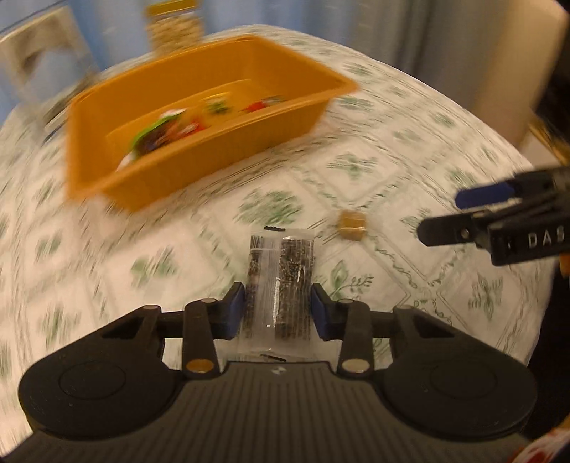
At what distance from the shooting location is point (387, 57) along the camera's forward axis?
104.4 cm

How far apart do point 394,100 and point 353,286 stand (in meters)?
0.298

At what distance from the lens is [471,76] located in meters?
0.869

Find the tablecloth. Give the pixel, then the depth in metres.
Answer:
(410, 160), 0.252 metres

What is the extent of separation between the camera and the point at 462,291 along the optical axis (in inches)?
6.55

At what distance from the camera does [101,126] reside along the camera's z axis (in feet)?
0.864

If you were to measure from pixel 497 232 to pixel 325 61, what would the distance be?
0.423 meters

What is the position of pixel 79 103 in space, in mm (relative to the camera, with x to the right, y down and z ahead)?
(-236, -144, 223)

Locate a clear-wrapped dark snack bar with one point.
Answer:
(280, 285)

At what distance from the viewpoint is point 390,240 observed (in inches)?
7.67

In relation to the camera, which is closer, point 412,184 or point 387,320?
point 387,320

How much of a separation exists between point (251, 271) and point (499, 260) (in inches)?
5.51

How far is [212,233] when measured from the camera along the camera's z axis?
19.7 cm

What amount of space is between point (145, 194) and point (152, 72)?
0.187 m

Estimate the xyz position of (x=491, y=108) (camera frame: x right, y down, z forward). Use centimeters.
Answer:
(109.4, -60.3, 93.7)

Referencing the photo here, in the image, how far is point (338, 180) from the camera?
0.232 m

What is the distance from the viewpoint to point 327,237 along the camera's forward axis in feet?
0.646

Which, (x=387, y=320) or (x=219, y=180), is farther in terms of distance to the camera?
(x=219, y=180)
